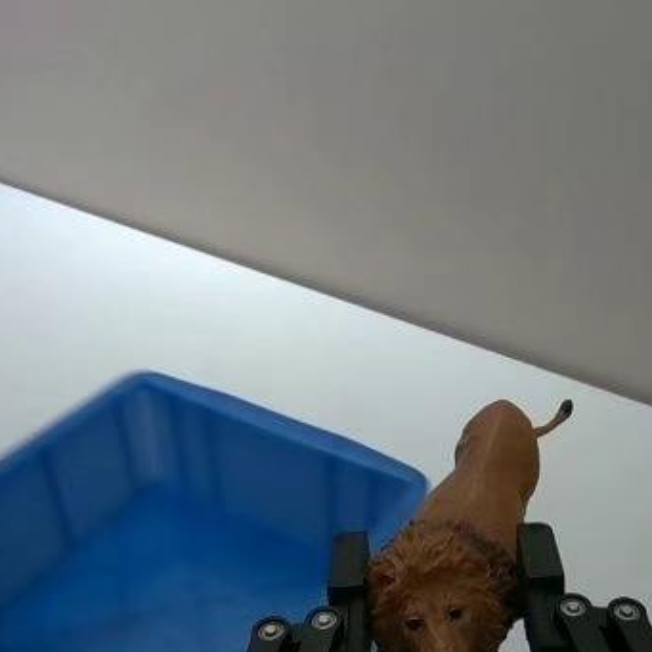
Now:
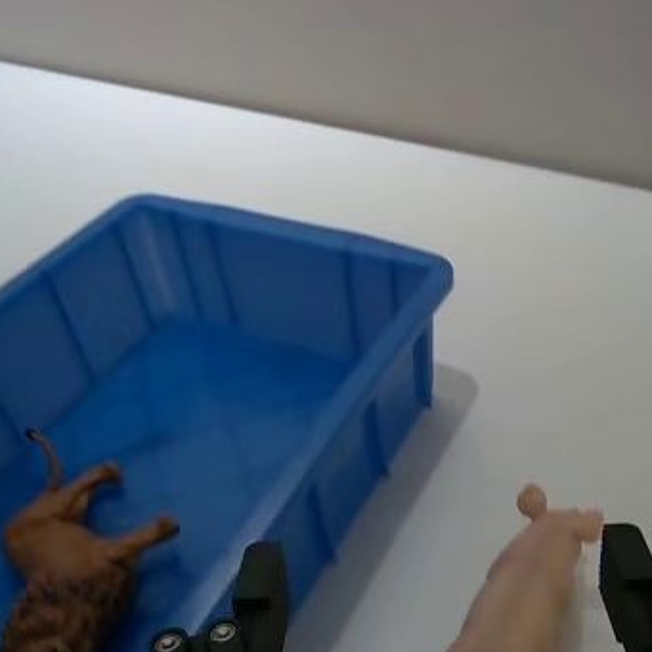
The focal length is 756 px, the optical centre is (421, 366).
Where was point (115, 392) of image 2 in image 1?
[91, 561]
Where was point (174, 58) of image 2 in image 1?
[194, 215]
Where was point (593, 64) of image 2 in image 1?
[580, 278]
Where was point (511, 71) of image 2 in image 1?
[505, 273]
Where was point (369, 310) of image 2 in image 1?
[348, 509]
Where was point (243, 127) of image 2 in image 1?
[250, 288]
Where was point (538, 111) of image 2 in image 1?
[526, 311]
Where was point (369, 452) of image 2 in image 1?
out of view
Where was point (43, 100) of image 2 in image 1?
[63, 239]
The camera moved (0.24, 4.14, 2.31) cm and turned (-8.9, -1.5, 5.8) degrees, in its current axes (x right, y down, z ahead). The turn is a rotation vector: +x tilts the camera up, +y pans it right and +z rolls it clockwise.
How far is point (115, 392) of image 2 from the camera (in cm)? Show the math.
Match in image 1: (91, 561)
Lens distortion: small
With the camera's turn undone = (91, 561) rotated by (8.9, 1.5, -5.8) degrees = (138, 468)
Parallax in y = 468 - 392 = 76 px
Pixels from centre = 468 - 366 = 102 px
Depth = (focal length × move down - pixels from centre × move ahead) / parallax = (756 × 4.14 - 102 × 2.31) / 76 = (3129.84 - 235.62) / 76 = 2894.22 / 76 = 38.1 cm
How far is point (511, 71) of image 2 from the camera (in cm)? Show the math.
Match in image 1: (505, 273)
Lens distortion: small
With the camera's turn undone = (505, 273) rotated by (8.9, 1.5, -5.8) degrees = (512, 141)
Parallax in y = 141 - 71 = 70 px
Pixels from centre = 141 - 366 = -225 px
Depth = (focal length × move down - pixels from centre × move ahead) / parallax = (756 × 4.14 - (-225) × 2.31) / 70 = (3129.84 - (-519.75)) / 70 = 3649.59 / 70 = 52.1 cm
